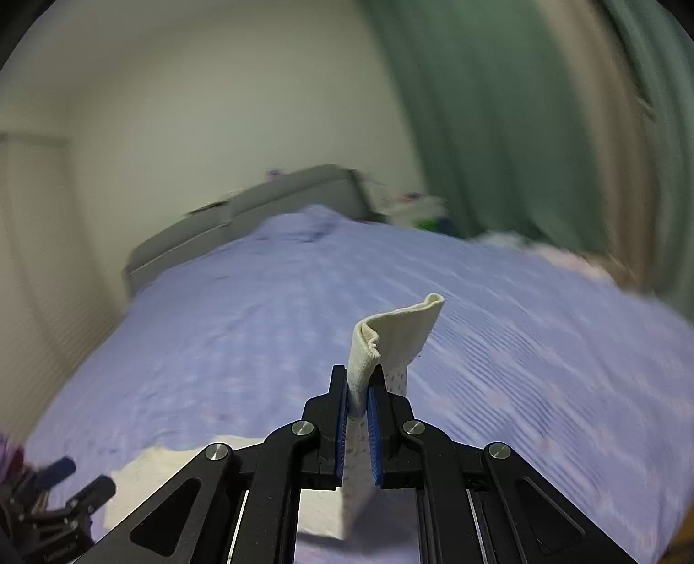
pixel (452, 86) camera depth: 1.22 m.
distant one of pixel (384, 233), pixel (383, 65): Pixel (383, 65).
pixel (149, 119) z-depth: 1.56 m.
